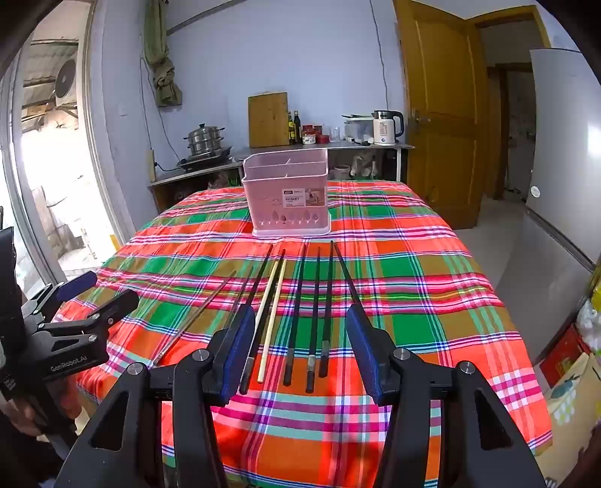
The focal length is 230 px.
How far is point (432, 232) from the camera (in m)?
0.362
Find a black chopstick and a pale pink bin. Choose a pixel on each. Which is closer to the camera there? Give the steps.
Black chopstick: pixel (299, 288), depth ≈ 29.4 cm
Pale pink bin: pixel (284, 183), depth ≈ 36.9 cm
Depths: 29.4 < 36.9
Answer: black chopstick
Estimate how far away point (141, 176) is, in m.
1.272
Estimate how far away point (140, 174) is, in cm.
125.6
